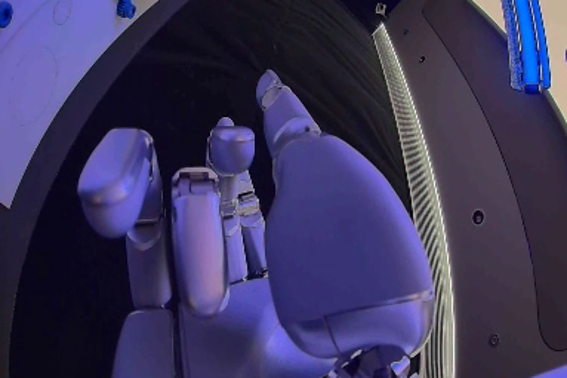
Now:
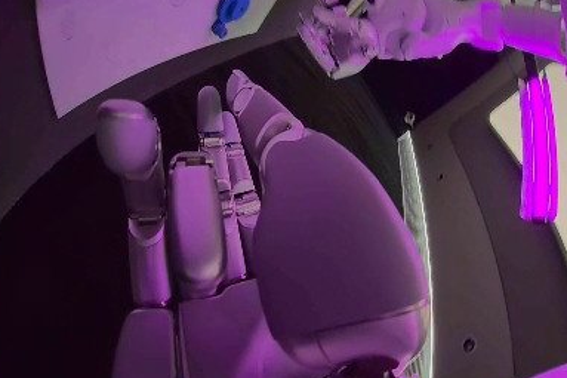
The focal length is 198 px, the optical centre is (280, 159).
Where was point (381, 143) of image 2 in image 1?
[356, 43]
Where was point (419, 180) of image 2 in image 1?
[402, 69]
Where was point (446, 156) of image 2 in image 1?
[424, 38]
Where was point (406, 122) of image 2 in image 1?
[378, 13]
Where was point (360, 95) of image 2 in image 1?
[324, 1]
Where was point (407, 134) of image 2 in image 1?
[381, 26]
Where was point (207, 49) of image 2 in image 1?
[124, 36]
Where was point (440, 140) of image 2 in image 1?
[416, 23]
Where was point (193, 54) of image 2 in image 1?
[111, 50]
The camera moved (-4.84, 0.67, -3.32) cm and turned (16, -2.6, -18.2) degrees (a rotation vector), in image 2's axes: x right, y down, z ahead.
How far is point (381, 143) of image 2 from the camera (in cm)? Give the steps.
Match in image 1: (356, 43)
Lens distortion: too large to triangulate
Estimated depth ≈ 218.9 cm
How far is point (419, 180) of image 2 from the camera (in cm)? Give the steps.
Match in image 1: (402, 69)
Lens distortion: too large to triangulate
Estimated depth ≈ 209.1 cm
